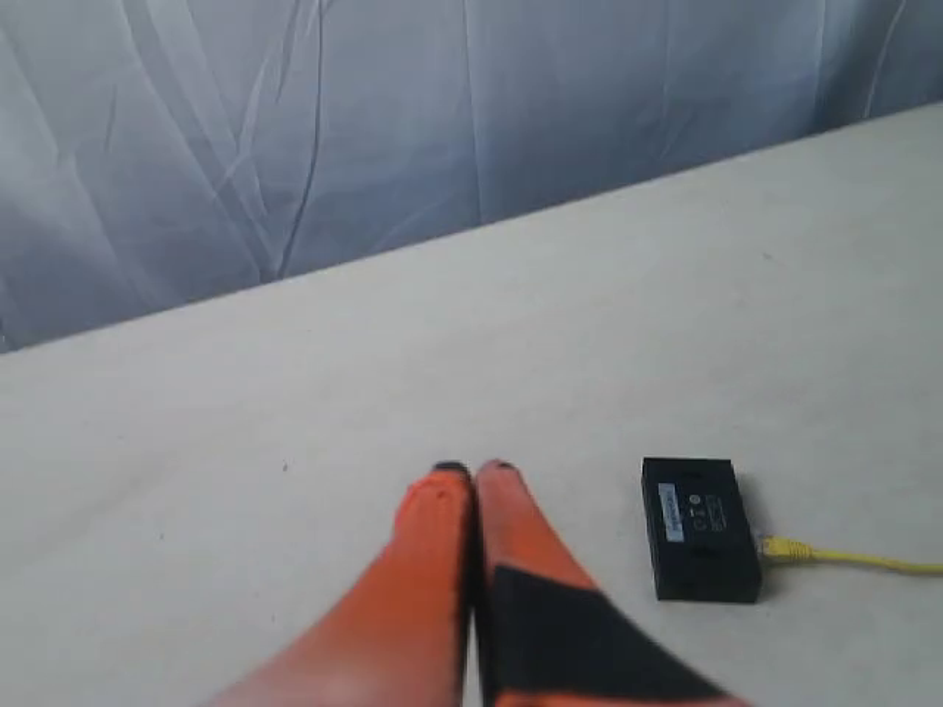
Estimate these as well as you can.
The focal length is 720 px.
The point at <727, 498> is 0.032m above the table.
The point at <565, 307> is 0.000m above the table.
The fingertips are 0.276m off the table.
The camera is 0.373m above the table.
